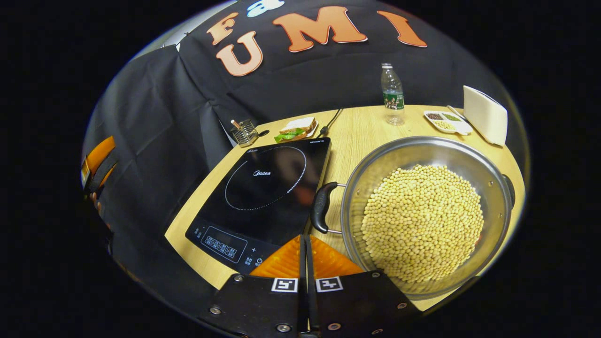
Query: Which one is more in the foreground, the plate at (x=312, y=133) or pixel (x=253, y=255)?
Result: pixel (x=253, y=255)
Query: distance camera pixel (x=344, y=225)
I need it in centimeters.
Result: About 15.1 centimeters.
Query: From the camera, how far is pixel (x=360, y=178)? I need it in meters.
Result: Depth: 0.195 meters.
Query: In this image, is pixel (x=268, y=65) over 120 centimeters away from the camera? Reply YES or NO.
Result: NO
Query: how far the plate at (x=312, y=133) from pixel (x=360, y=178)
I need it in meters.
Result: That's roughly 0.316 meters.
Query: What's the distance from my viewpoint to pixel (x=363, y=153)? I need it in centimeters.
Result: Pixel (x=363, y=153) sits about 33.4 centimeters away.
